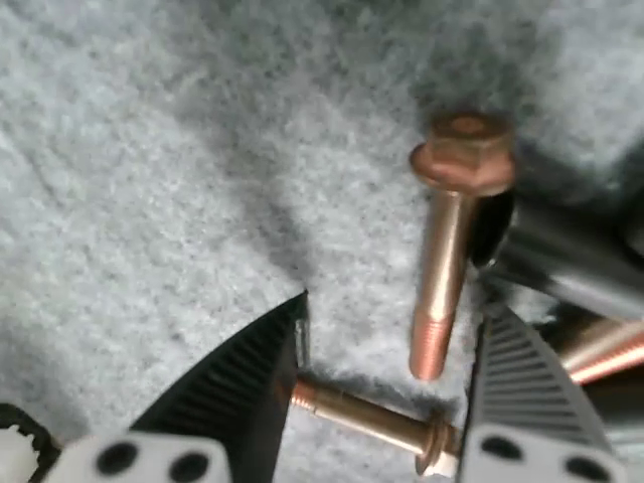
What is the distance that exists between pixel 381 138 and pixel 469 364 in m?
0.081

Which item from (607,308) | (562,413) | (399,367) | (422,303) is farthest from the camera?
(399,367)

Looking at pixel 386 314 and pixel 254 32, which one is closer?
pixel 254 32

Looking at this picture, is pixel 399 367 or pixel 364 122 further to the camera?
pixel 399 367

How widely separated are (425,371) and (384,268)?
0.120 feet

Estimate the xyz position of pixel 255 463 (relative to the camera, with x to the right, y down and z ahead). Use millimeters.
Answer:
(-13, 44, 90)

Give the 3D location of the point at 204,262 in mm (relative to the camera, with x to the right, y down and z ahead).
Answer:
(-38, 7, 145)

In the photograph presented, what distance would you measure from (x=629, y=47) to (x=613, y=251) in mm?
41

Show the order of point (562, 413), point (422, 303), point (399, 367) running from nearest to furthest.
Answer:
1. point (562, 413)
2. point (422, 303)
3. point (399, 367)

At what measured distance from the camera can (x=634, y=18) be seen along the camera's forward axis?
0.269ft

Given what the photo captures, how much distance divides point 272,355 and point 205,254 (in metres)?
0.048

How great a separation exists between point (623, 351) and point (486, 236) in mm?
44

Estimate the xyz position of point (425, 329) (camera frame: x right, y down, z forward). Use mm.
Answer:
(29, 25, 129)

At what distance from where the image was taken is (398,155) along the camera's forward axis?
10.9 cm

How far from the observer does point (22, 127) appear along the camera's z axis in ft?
0.429

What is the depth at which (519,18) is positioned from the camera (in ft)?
0.283

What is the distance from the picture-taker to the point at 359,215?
121 mm

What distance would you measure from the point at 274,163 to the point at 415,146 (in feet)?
0.119

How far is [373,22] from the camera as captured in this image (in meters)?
0.093

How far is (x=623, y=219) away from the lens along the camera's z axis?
10.1 cm

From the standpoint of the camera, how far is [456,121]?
96 mm

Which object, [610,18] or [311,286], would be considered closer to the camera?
[610,18]

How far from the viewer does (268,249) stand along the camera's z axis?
0.445ft
